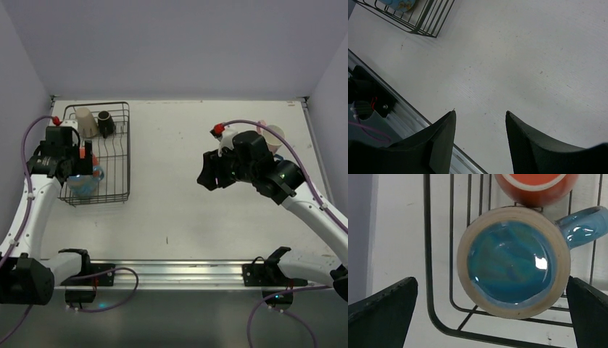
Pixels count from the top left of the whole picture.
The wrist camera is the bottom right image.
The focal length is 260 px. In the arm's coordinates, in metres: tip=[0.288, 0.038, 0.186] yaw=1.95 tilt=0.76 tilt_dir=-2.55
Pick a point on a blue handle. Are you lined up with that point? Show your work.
Blue handle: pixel (588, 221)
Where the gripper would land if it went straight down: (501, 279)
Gap right in the picture ≈ 0.061 m
Gap up in the picture ≈ 0.040 m
Picture right, in the arm's axes = (cos(yaw), sin(yaw)) = (cos(1.95), sin(1.95)) = (-0.370, 0.929)
Picture up, in the arm's axes = (-sin(yaw), cos(yaw)) = (-0.929, -0.370)
Move = gap right × picture right + gap up × picture up = 0.061 × (-0.370, 0.929) + 0.040 × (-0.929, -0.370) = (-0.060, 0.042) m
New position = tip + move = (0.288, 0.038) + (-0.060, 0.042) = (0.228, 0.080) m
Length of the move = √((-0.060)² + 0.042²) = 0.073 m
Lined up (within 0.02 m)? 0.073 ≥ 0.02, so no
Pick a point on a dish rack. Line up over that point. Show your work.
Dish rack: pixel (427, 221)
Where the gripper would land if it went straight down: (501, 279)
Gap right in the picture ≈ -0.070 m
Gap up in the picture ≈ 0.041 m
Picture right, in the arm's axes = (cos(yaw), sin(yaw)) = (cos(1.95), sin(1.95)) = (-0.370, 0.929)
Picture up, in the arm's axes = (-sin(yaw), cos(yaw)) = (-0.929, -0.370)
Move = gap right × picture right + gap up × picture up = -0.070 × (-0.370, 0.929) + 0.041 × (-0.929, -0.370) = (-0.012, -0.080) m
New position = tip + move = (0.288, 0.038) + (-0.012, -0.080) = (0.276, -0.042) m
Length of the move = √((-0.012)² + (-0.080)²) = 0.081 m
Lined up already (within 0.02 m)? 0.081 ≥ 0.02, so no
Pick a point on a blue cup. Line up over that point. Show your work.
Blue cup: pixel (513, 262)
Where the gripper would land if it went straight down: (501, 279)
Gap right in the picture ≈ 0.008 m
Gap up in the picture ≈ 0.012 m
Picture right, in the arm's axes = (cos(yaw), sin(yaw)) = (cos(1.95), sin(1.95)) = (-0.370, 0.929)
Picture up, in the arm's axes = (-sin(yaw), cos(yaw)) = (-0.929, -0.370)
Move = gap right × picture right + gap up × picture up = 0.008 × (-0.370, 0.929) + 0.012 × (-0.929, -0.370) = (-0.014, 0.003) m
New position = tip + move = (0.288, 0.038) + (-0.014, 0.003) = (0.274, 0.041) m
Length of the move = √((-0.014)² + 0.003²) = 0.014 m
Lined up already (within 0.02 m)? 0.014 < 0.02, so yes
